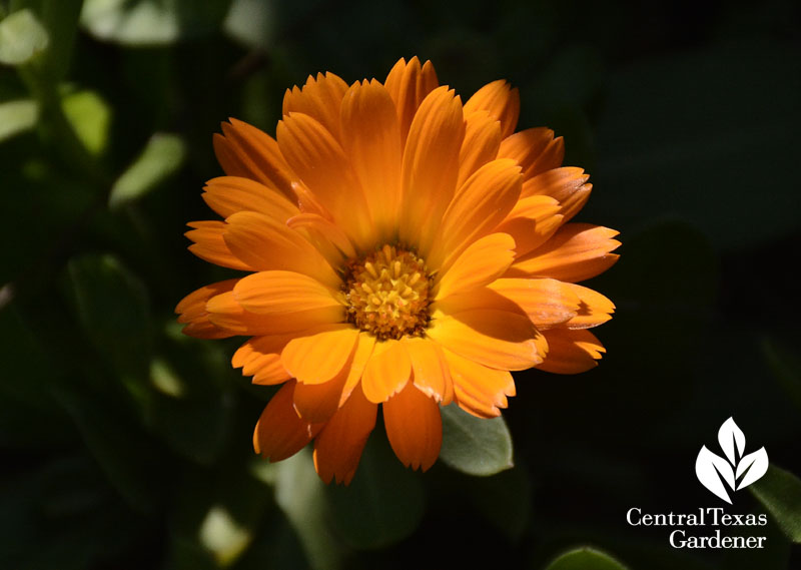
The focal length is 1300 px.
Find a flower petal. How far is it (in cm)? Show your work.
Pixel: (430, 166)
Edge pixels: (418, 246), (446, 86)
Size in pixels = √((446 − 418)² + (246 − 86)²) = 162 px
Real size ≈ 2.5 cm
Depth = focal length × real size / size in pixels = 1300 × 2.5 / 162 = 20.1 cm
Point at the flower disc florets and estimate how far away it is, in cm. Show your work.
Pixel: (388, 293)
Edge pixels: (372, 252), (406, 335)
Size in pixels = √((406 − 372)² + (335 − 252)²) = 90 px
Real size ≈ 1.5 cm
Depth = focal length × real size / size in pixels = 1300 × 1.5 / 90 = 21.7 cm
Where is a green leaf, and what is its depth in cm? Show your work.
Pixel: (114, 319)
Edge pixels: (90, 254), (148, 409)
Size in pixels = √((148 − 90)² + (409 − 254)²) = 165 px
Real size ≈ 2.8 cm
Depth = focal length × real size / size in pixels = 1300 × 2.8 / 165 = 22.1 cm
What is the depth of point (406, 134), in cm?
19.9
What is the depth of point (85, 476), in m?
0.25
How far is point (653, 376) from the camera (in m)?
0.25
